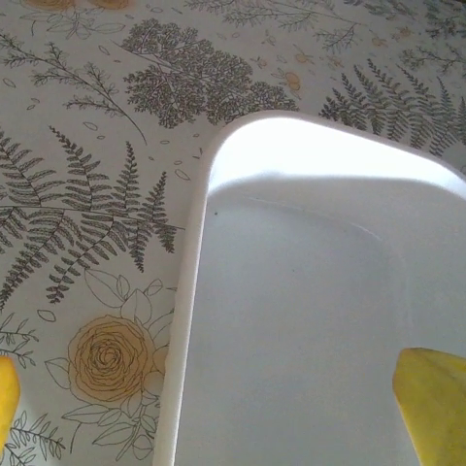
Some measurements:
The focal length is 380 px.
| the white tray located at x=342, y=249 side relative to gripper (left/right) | Right |
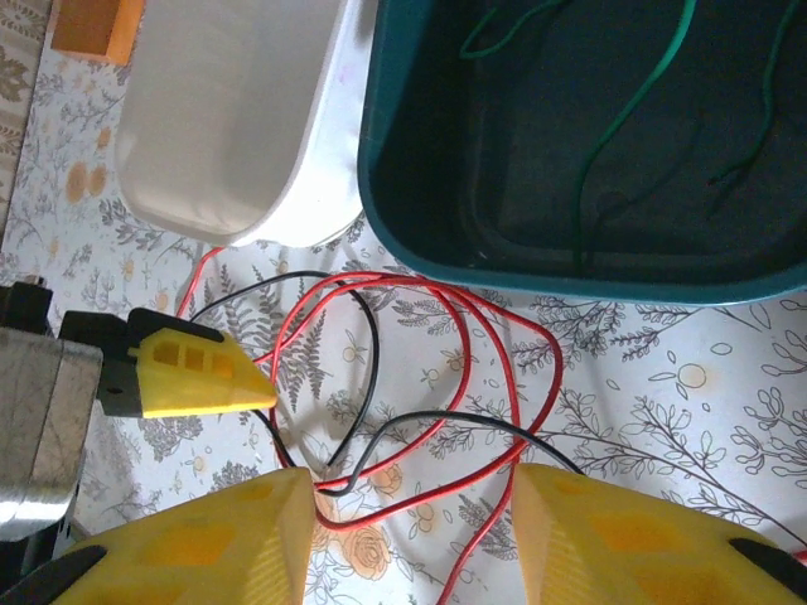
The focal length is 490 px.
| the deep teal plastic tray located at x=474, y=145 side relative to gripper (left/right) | Right |
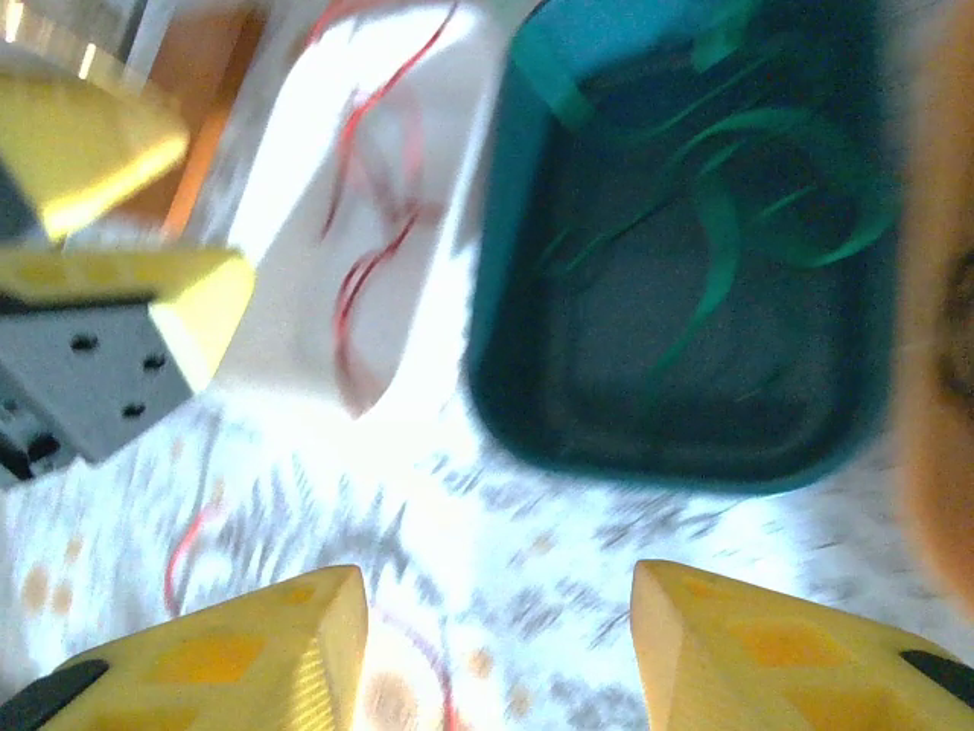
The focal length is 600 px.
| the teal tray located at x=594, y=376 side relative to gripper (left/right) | Right |
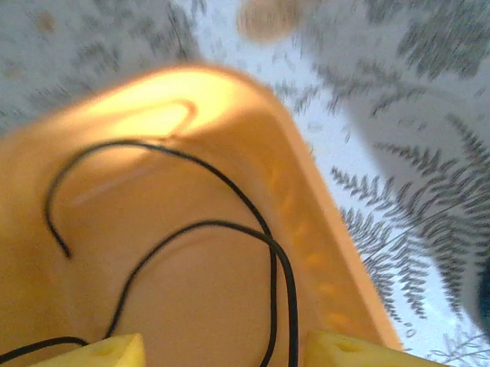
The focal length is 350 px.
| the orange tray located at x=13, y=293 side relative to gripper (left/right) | Left |
